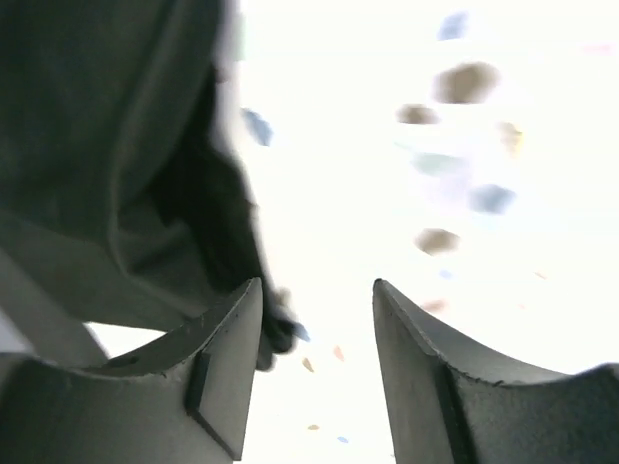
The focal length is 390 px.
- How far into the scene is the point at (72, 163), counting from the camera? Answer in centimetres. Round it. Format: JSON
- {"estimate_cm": 19}
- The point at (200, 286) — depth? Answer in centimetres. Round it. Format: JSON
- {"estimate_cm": 18}
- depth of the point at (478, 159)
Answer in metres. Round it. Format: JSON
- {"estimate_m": 0.15}
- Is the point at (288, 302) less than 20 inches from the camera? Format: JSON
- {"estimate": true}
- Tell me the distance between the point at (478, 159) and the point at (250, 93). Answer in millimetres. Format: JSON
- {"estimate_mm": 99}
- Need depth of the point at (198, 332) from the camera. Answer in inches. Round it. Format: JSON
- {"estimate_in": 4}
